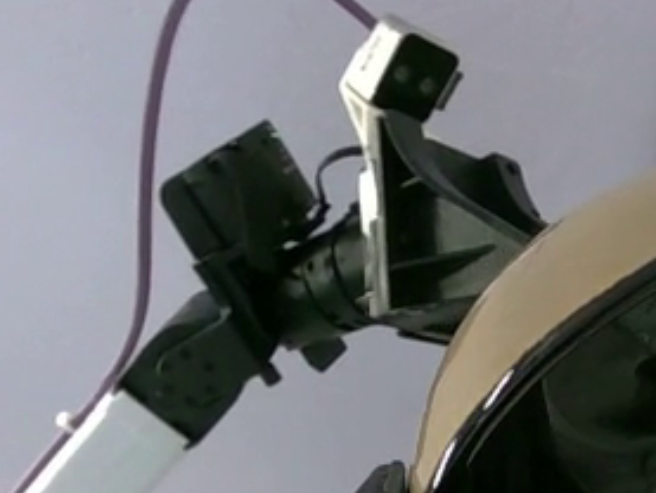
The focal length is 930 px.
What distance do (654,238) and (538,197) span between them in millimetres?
620

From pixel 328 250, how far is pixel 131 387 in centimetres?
13.7

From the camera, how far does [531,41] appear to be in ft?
2.194

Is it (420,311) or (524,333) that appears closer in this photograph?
(524,333)

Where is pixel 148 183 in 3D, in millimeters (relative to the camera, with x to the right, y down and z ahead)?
(-140, -47, 778)

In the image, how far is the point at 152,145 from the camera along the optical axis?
0.757 m

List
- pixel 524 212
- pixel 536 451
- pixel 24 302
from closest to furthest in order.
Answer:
pixel 536 451, pixel 524 212, pixel 24 302

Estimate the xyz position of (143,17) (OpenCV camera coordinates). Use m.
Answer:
(-0.129, -0.161, 0.718)

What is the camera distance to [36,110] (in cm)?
76.9

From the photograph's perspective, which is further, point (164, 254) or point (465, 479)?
point (164, 254)

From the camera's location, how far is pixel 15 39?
29.38 inches

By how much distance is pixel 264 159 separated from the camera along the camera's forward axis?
0.501m

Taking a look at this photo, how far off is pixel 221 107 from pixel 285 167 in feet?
0.793

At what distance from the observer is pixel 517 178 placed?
0.492 metres

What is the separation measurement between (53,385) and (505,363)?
0.838 metres

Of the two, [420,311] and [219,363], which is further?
[219,363]

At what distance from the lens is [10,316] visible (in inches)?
34.27

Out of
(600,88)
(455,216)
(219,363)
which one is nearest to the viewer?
(455,216)

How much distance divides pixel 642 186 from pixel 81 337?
78.8cm

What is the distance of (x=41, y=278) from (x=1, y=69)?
18.0 cm

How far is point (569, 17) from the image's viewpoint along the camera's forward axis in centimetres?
65.7

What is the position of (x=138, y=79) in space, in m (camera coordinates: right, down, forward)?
(-0.138, -0.122, 0.742)

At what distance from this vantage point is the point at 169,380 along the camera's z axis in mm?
517
